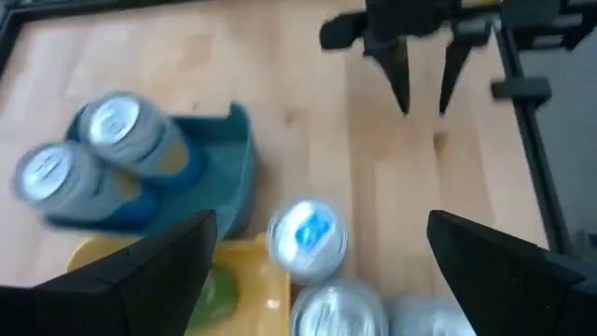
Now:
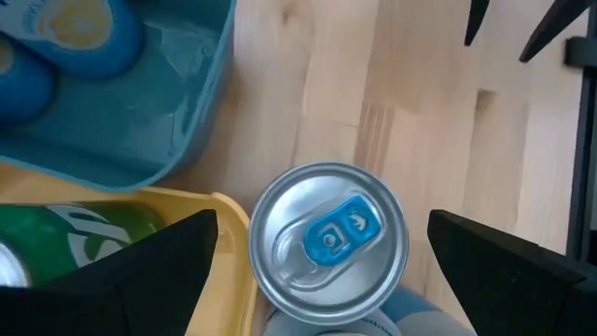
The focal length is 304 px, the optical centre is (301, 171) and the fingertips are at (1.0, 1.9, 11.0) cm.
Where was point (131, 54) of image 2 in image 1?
[198, 170]
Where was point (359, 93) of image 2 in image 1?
[347, 159]
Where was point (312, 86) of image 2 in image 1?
[314, 162]
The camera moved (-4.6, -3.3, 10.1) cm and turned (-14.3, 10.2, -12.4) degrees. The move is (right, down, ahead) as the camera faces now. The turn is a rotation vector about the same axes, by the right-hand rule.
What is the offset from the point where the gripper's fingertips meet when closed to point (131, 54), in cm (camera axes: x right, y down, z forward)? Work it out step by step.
Same point in image 1: (198, 170)
Lens distortion: small
With the camera's turn undone = (198, 170) rotated by (14.3, -10.2, 12.4) degrees = (139, 58)
Disparity in x = 139 - 131 = 8 px, too small to triangulate
Estimated depth ~ 22.9 cm
Right of the camera ~ -13.0 cm
Down from the camera ~ -8.9 cm
From the fingertips = (right, down, depth) - fingertips = (-13.0, -8.9, 22.9) - (1.0, 1.9, 11.0) = (-14.0, -10.8, 11.9) cm
Would closing now pinch that exact spot? no
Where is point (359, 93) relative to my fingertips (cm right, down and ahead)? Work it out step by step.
Same point in image 1: (347, 159)
Lens distortion: small
With the camera's turn undone = (347, 159) rotated by (14.3, -10.2, 12.4) degrees = (303, 86)
Disparity in x = 303 - 359 = -56 px
Pixels from centre = 303 - 301 = 2 px
Depth = (focal length * move right - pixels from centre * move ahead) / disparity = (304 * (-4.6) - 2 * 10.1) / (-56) = (-1398.4 - 20.2) / (-56) = -1418.6 / (-56) = 25.3 cm
Right of the camera = (x - centre x) * depth / focal length = (359 - 301) * 25.3 / 304 = 4.8 cm
Down from the camera = (y - centre y) * depth / focal length = (93 - 171) * 25.3 / 304 = -6.5 cm
From the fingertips = (right, down, depth) - fingertips = (4.8, -6.5, 25.3) - (1.0, 1.9, 11.0) = (3.8, -8.4, 14.3) cm
Would closing now pinch that exact spot? no
